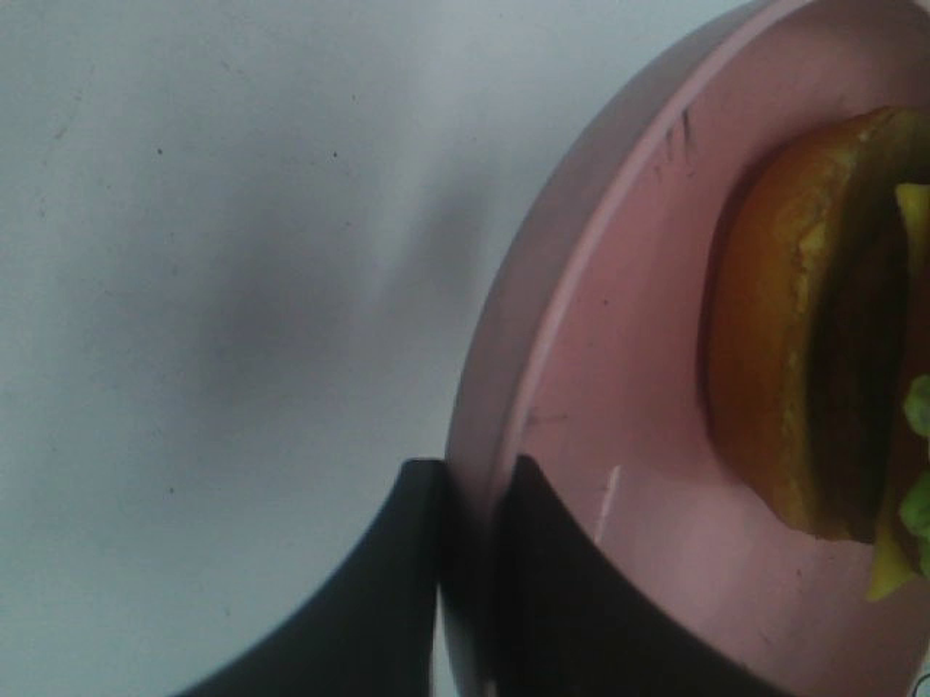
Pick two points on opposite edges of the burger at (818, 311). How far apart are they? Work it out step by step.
Physical size ≈ 8.7 cm
Opposite edges: (818, 128), (818, 536)
Size in the image = 536 − 128 = 408 px
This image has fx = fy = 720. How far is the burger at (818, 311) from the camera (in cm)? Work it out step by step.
Distance from the camera = focal length × physical size ÷ size in the image = 720 × 8.7 ÷ 408 = 15.4 cm
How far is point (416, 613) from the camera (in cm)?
7.3
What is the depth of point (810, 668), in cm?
18.0
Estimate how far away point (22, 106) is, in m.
0.201
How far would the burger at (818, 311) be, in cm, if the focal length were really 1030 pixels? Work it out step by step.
Distance from the camera = focal length × physical size ÷ size in the image = 1030 × 8.7 ÷ 408 = 22.0 cm
